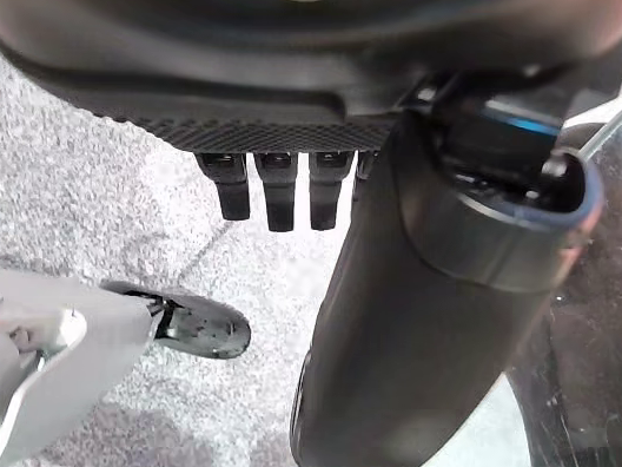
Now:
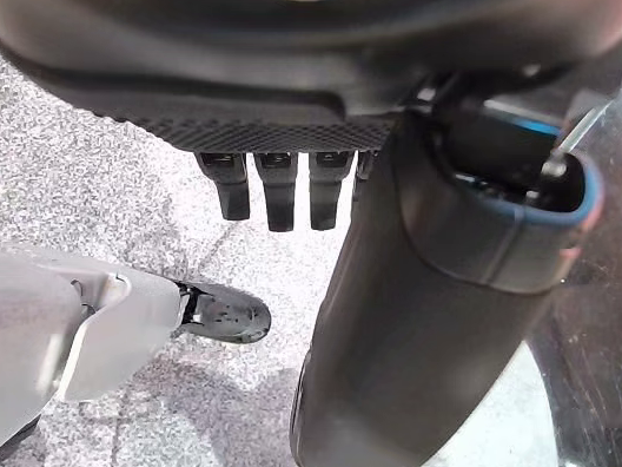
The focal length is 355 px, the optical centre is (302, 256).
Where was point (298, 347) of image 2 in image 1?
[278, 364]
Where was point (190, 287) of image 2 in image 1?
[166, 299]
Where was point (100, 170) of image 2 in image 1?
[82, 173]
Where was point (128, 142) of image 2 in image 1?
[113, 145]
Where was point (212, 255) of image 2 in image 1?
[193, 265]
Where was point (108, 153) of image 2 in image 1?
[91, 157]
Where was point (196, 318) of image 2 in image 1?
[170, 333]
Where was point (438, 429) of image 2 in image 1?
on the gripper
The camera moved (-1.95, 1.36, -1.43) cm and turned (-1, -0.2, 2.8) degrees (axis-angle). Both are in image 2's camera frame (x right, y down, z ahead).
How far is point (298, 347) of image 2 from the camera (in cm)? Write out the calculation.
Same point in image 1: (278, 364)
Lens distortion: small
With the camera's turn undone = (278, 364) rotated by (1, 0.2, -2.8) degrees = (284, 358)
Parallax in x = 284 - 298 = -14 px
Pixels from centre = 284 - 302 = -18 px
Depth = (focal length × move right - pixels from centre × move ahead) / parallax = (355 × (-1.95) - (-18) × (-1.43)) / (-14) = (-692.25 - 25.74) / (-14) = -717.99 / (-14) = 51.3 cm
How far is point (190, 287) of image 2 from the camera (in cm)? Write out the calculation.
Same point in image 1: (166, 299)
Lens distortion: small
With the camera's turn undone = (166, 299) rotated by (1, 0.2, -2.8) degrees = (170, 299)
Parallax in x = 170 - 190 = -20 px
Pixels from centre = 170 - 302 = -132 px
Depth = (focal length × move right - pixels from centre × move ahead) / parallax = (355 × (-1.95) - (-132) × (-1.43)) / (-20) = (-692.25 - 188.76) / (-20) = -881.01 / (-20) = 44.1 cm
